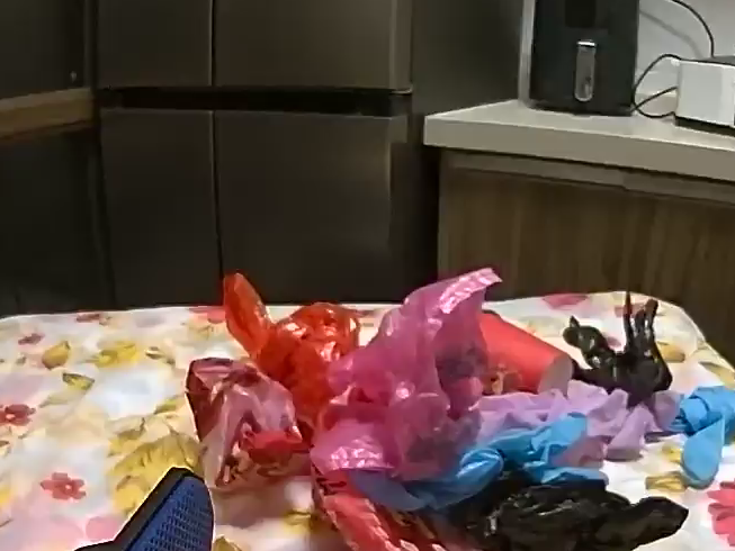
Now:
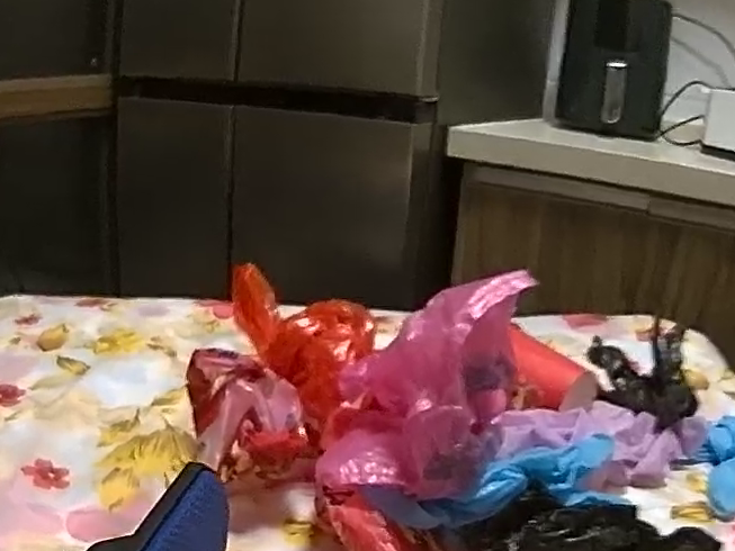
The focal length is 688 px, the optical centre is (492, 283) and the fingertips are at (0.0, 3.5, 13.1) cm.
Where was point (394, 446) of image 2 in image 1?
[379, 434]
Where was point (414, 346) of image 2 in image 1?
[393, 342]
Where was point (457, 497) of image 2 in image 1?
[439, 478]
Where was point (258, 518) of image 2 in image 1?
[262, 512]
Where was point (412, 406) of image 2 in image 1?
[393, 396]
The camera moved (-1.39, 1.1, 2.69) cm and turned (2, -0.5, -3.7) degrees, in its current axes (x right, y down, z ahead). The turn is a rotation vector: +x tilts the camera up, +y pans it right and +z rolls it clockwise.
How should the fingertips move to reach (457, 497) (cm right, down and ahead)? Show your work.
Same point in image 1: (439, 478)
Lens distortion: small
Without the rotation = (439, 478) rotated by (-2, 0.5, 3.7) degrees = (431, 500)
Shift in x = 431 − 457 = -26 px
Pixels from centre = 431 − 492 = -61 px
Depth = (focal length × move right − pixels from centre × move ahead) ÷ shift = (688 × (-1.39) − (-61) × 2.69) ÷ (-26) = (-956.32 − (-164.09)) ÷ (-26) = -792.23 ÷ (-26) = 30.5 cm
Right of the camera ≈ -1.6 cm
Down from the camera ≈ 9.9 cm
Offset = (right, down, depth) − fingertips = (-1.6, 9.9, 30.5) − (0.0, 3.5, 13.1) = (-1.6, 6.4, 17.4) cm
Is that point where the fingertips would close? no
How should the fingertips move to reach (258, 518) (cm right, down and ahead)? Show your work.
Same point in image 1: (262, 512)
Lens distortion: too large to triangulate
Depth by eye ≈ 34.5 cm
Right of the camera ≈ -12.8 cm
Down from the camera ≈ 12.9 cm
Offset = (right, down, depth) − fingertips = (-12.8, 12.9, 34.5) − (0.0, 3.5, 13.1) = (-12.8, 9.4, 21.4) cm
Is that point where the fingertips would close? no
